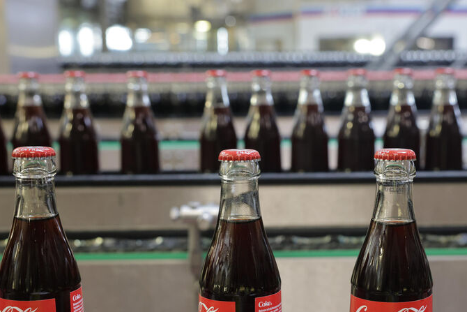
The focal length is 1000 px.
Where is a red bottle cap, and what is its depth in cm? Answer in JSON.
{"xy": [33, 152], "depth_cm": 75.5}
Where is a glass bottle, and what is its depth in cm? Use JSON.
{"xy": [238, 279], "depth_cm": 76.2}
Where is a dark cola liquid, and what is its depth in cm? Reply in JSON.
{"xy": [41, 280], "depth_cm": 77.3}
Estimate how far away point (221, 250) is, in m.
0.776
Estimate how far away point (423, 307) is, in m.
0.760
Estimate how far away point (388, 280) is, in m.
0.764
